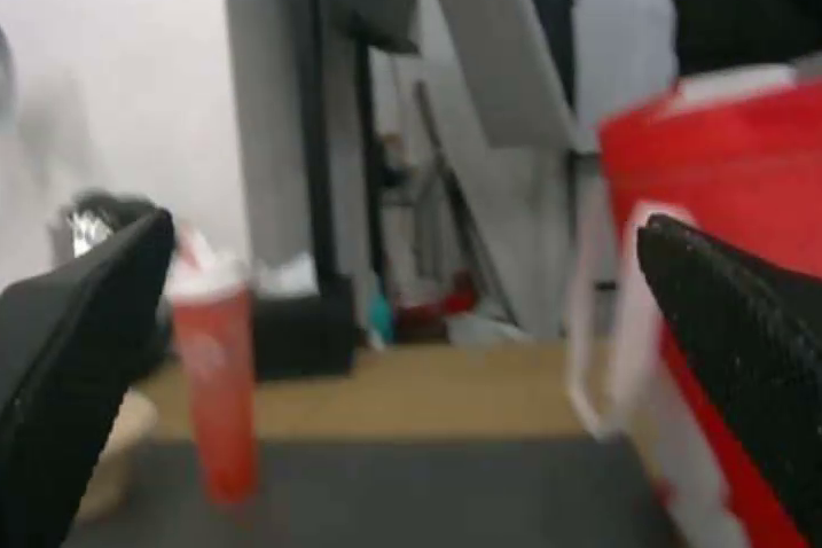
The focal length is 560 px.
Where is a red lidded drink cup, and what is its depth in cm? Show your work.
Location: (217, 380)
Opposite edges: (183, 370), (254, 361)
Size in pixels = √((254 - 183)² + (370 - 361)²) = 72 px
Real size ≈ 7.1 cm
Distance from the camera = focal length · real size / size in pixels = 560 · 7.1 / 72 = 55.2 cm
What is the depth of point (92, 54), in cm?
94.1
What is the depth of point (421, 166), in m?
2.871
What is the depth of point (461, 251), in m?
3.272
